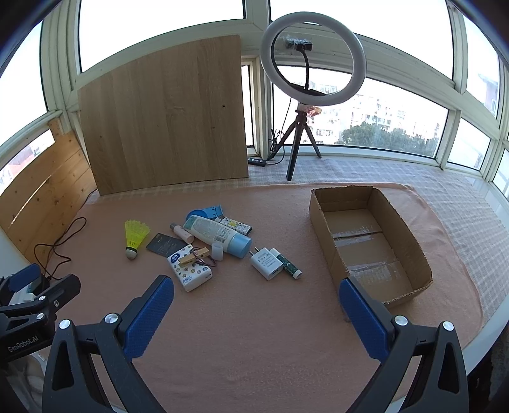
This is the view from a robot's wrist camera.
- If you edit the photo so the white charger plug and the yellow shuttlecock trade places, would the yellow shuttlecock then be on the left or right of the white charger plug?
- Right
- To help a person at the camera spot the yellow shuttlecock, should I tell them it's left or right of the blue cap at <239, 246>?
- Left
